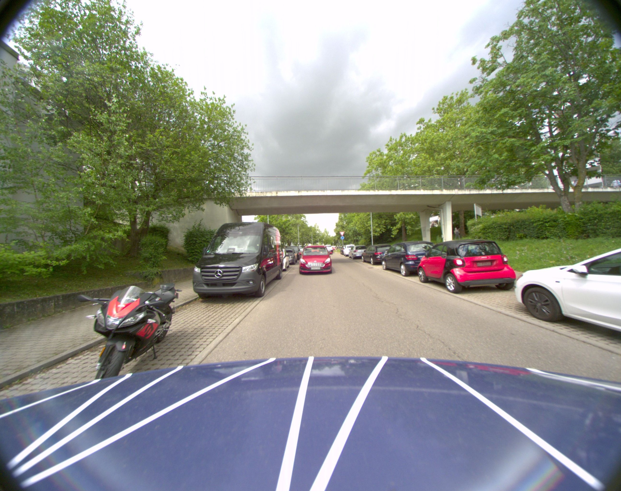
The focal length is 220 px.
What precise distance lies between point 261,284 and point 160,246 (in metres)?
5.74

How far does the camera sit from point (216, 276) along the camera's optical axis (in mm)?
5894

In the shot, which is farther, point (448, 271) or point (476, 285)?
point (448, 271)

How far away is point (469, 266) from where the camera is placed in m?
6.09

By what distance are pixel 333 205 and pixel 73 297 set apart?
15661mm

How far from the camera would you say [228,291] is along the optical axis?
5999 mm

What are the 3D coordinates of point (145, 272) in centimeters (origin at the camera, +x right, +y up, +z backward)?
(-675, -99, -886)

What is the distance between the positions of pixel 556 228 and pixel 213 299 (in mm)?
14063

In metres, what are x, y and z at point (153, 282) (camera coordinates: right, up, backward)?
(-6.20, -1.34, -8.53)

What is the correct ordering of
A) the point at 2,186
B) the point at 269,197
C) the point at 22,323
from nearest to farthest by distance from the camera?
the point at 22,323
the point at 2,186
the point at 269,197

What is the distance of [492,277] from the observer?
6.08 meters

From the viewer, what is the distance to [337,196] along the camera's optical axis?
56.2 ft

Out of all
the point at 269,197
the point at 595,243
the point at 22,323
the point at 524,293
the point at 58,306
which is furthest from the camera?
the point at 269,197

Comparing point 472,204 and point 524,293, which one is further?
point 472,204

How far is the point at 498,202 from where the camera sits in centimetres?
1979

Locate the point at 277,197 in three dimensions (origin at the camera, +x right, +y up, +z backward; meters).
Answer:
(-2.66, 3.86, -16.84)

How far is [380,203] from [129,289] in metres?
17.2

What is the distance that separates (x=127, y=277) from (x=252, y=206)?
10.3 metres

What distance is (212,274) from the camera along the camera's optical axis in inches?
234

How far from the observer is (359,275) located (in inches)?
463

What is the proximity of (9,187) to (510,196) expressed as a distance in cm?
2895

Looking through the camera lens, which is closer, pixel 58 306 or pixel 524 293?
pixel 524 293

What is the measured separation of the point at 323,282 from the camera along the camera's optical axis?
10.2m
